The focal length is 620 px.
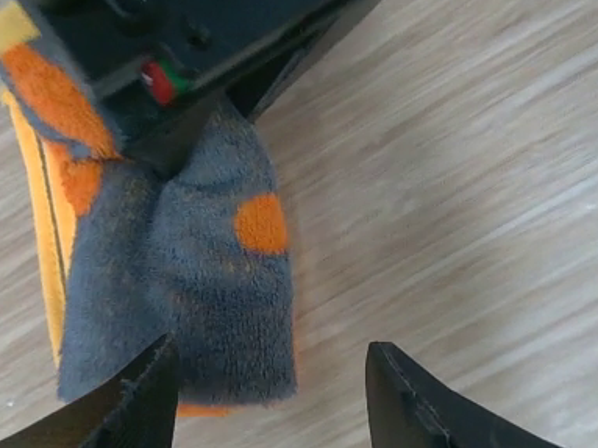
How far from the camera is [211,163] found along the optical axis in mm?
161

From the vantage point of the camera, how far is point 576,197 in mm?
186

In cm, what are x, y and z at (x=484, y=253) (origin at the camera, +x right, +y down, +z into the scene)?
(5.7, 0.9, 18.9)

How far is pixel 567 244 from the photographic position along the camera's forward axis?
0.608 ft

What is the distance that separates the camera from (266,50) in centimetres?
10.4

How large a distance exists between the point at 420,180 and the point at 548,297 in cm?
5.3

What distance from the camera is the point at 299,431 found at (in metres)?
0.193

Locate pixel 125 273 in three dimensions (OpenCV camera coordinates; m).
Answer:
(-0.047, 0.014, 0.165)

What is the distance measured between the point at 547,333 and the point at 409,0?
113mm

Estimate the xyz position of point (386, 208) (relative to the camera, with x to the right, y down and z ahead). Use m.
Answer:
(0.028, -0.005, 0.196)

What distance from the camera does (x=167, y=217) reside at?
16.6cm

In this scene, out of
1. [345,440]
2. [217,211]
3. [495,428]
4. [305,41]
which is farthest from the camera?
[345,440]

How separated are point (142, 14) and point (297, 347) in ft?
0.428

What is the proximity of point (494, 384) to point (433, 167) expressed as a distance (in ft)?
0.228

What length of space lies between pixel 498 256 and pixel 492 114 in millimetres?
44

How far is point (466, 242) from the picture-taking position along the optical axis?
0.190 meters

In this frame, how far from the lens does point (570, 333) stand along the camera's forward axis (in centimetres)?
18.2

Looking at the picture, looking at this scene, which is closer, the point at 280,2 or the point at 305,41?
the point at 280,2

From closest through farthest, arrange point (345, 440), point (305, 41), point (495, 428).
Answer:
point (495, 428) < point (305, 41) < point (345, 440)

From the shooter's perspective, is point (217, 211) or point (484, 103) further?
point (484, 103)

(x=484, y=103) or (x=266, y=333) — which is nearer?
(x=266, y=333)

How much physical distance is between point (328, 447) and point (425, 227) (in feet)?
0.250

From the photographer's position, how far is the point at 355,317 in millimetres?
194
